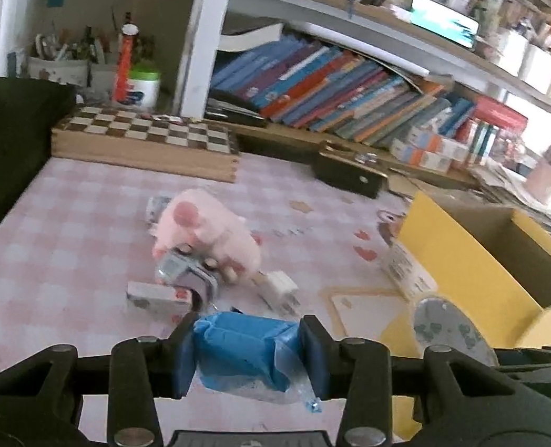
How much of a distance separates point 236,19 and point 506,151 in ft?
2.43

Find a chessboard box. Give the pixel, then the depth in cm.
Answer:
[148, 138], 55.5 cm

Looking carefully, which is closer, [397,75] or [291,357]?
[291,357]

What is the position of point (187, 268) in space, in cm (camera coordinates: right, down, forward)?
(-7.8, 4.0, 34.5)

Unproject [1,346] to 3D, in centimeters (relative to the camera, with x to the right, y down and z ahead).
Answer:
(-21.6, 9.8, 24.6)

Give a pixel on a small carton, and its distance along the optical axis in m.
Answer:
[153,299], 0.312 m

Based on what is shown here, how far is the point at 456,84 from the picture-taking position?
933 millimetres

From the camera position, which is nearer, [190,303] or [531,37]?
[190,303]

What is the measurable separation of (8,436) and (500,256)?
2.181 ft

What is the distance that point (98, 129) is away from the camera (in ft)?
1.77

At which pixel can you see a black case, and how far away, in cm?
(350, 175), 69.4 cm

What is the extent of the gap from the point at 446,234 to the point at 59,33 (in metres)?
0.87

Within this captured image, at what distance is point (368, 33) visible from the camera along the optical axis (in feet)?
2.68

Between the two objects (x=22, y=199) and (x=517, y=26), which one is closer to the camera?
(x=22, y=199)

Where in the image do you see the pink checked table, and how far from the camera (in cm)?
(64, 259), 35.6 cm

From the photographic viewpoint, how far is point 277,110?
2.610ft

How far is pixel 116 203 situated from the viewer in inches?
18.53

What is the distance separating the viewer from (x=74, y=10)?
2.499 ft

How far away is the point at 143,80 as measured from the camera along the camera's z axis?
2.281ft

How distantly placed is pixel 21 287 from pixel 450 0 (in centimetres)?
91.6

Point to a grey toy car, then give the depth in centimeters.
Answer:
(185, 276), 33.9 centimeters

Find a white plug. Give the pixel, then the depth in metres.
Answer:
[282,289], 0.375 metres

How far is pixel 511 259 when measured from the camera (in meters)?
0.55
